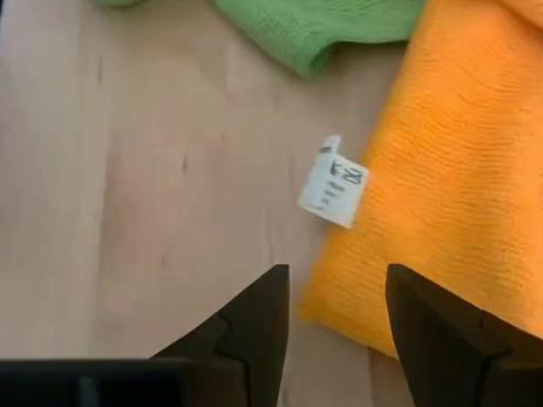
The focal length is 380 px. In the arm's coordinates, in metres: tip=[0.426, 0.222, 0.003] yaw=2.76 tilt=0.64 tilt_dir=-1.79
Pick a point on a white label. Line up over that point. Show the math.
White label: pixel (334, 187)
Going straight down, the gripper lands at: (347, 281)
Offset right in the picture ~ -0.003 m
Offset up in the picture ~ 0.029 m
Picture right, in the arm's axes = (cos(yaw), sin(yaw)) = (cos(2.76), sin(2.76)) = (-0.928, 0.372)
Picture up, in the arm's axes = (-sin(yaw), cos(yaw)) = (-0.372, -0.928)
Move = offset right * picture right + offset up * picture up = -0.003 * (-0.928, 0.372) + 0.029 * (-0.372, -0.928) = (-0.008, -0.028) m
Target = tip + move = (0.426, 0.222) + (-0.008, -0.028) = (0.418, 0.194) m
Distance to move = sqrt((-0.008)**2 + (-0.028)**2) = 0.029 m
Lined up to begin with (within 0.02 m)? 0.029 >= 0.02, so no
